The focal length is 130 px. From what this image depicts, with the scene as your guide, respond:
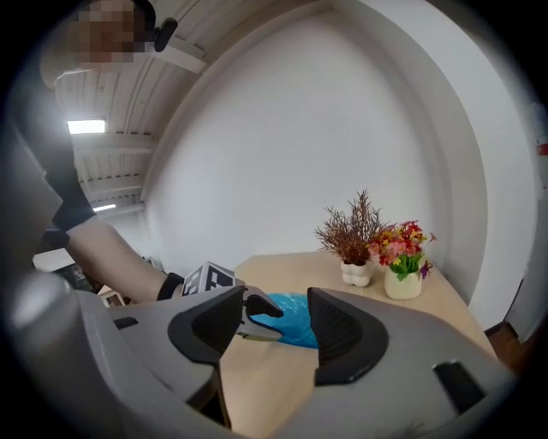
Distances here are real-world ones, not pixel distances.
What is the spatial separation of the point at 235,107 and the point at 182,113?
3.693ft

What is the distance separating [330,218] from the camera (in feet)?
2.33

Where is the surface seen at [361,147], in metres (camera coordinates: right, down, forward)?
(0.452, -0.381, 0.550)

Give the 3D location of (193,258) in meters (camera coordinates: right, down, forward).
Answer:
(-1.272, 0.585, 1.754)

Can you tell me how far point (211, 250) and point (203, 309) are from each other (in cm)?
154.4

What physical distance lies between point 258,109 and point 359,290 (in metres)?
1.19

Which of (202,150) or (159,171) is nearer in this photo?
(202,150)

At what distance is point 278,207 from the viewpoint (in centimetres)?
86.2

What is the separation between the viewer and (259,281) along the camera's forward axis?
23.30 inches

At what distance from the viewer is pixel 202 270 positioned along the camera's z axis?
16.5cm

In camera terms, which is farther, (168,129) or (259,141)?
(168,129)

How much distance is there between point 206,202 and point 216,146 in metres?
0.57

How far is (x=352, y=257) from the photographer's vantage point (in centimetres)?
35.7

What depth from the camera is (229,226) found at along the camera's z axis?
1.14m

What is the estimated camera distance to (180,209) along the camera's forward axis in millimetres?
1626

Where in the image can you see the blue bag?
[291,320]

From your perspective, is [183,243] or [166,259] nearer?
[183,243]

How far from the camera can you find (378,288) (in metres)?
0.31
